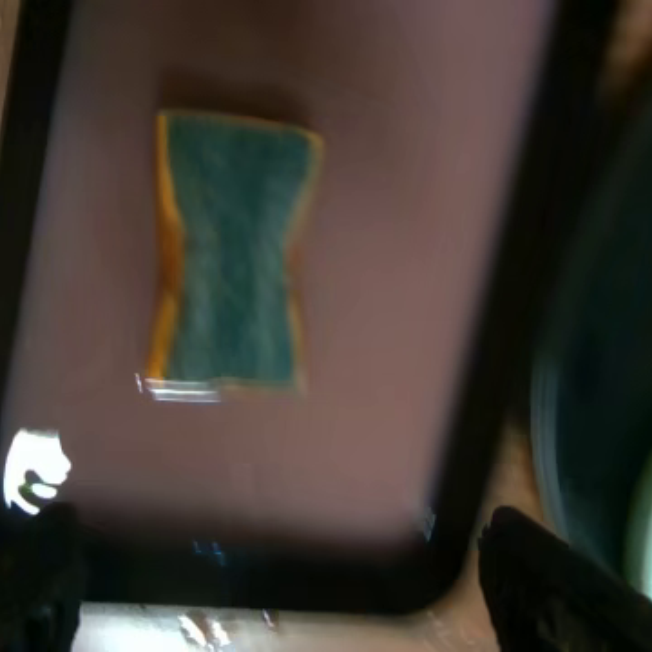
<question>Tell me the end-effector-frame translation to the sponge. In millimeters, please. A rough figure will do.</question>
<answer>left: 16, up: 9 and forward: 114</answer>
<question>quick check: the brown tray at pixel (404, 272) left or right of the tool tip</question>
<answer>right</answer>
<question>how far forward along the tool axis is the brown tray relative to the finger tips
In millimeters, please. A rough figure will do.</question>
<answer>152</answer>
